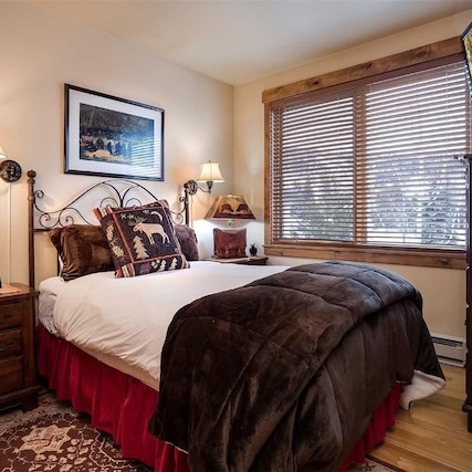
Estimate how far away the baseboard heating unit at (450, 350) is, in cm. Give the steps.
Endpoints: (435, 350), (466, 350)
Real span ≈ 24.4 cm
Span in pixels = 466 - 435 = 31 px
Focal length ≈ 360 px
Depth = focal length * real span / span in pixels = 360 * 24.4 / 31 = 283.4 cm
